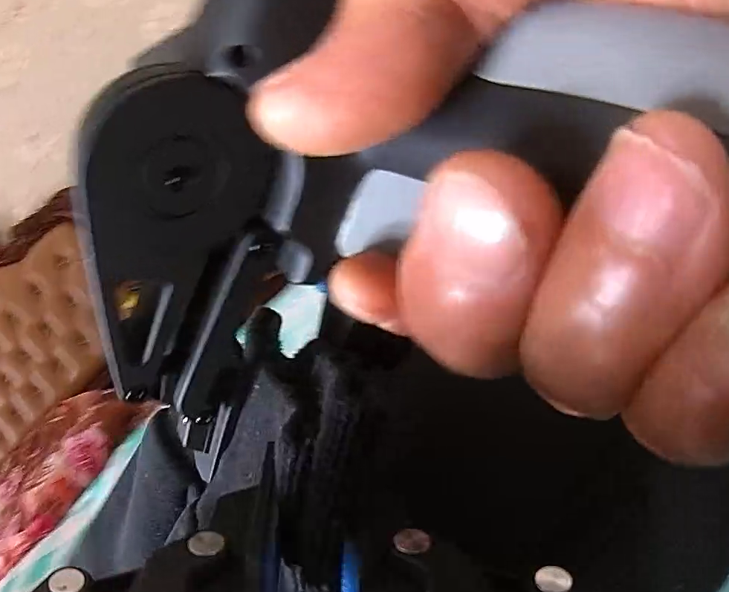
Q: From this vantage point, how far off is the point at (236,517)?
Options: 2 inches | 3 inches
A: 3 inches
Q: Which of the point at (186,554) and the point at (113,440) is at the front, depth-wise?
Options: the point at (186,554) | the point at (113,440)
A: the point at (186,554)
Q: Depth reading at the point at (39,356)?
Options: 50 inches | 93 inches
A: 50 inches
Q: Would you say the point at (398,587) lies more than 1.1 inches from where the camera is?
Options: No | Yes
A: Yes
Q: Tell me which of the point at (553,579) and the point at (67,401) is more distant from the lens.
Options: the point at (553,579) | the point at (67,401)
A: the point at (67,401)
